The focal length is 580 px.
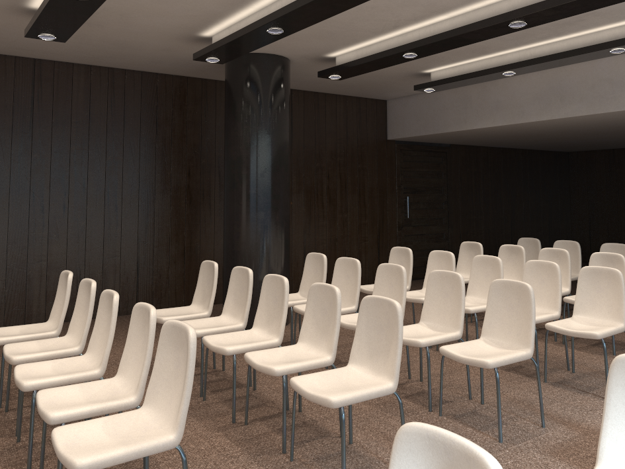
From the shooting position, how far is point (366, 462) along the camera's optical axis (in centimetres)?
348

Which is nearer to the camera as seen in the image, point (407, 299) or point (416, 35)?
point (416, 35)

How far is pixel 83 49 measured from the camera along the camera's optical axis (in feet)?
20.9

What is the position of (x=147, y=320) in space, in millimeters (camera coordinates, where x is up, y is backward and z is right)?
(-464, -3311, -909)

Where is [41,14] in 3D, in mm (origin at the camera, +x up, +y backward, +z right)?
(1715, -4381, -2138)

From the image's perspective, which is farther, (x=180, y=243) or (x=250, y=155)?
(x=180, y=243)

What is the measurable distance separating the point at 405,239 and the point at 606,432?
26.5 feet

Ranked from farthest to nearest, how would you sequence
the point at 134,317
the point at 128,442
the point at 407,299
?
the point at 407,299 → the point at 134,317 → the point at 128,442

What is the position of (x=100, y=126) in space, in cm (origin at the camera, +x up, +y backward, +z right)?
(136, -724, -269)

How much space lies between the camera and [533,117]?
7.52 m

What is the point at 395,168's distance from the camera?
33.0 feet

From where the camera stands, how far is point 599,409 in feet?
14.0

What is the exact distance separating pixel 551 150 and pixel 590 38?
7181 mm

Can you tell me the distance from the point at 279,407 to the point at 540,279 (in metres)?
2.64

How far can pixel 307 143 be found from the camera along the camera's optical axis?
901cm

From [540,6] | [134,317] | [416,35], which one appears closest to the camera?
[134,317]

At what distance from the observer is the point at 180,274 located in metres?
7.98

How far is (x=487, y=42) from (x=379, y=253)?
460 centimetres

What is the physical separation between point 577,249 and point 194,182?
513cm

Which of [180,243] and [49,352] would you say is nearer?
[49,352]

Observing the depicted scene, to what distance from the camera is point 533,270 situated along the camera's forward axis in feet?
17.8

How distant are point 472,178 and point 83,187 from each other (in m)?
7.18

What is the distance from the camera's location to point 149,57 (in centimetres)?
675
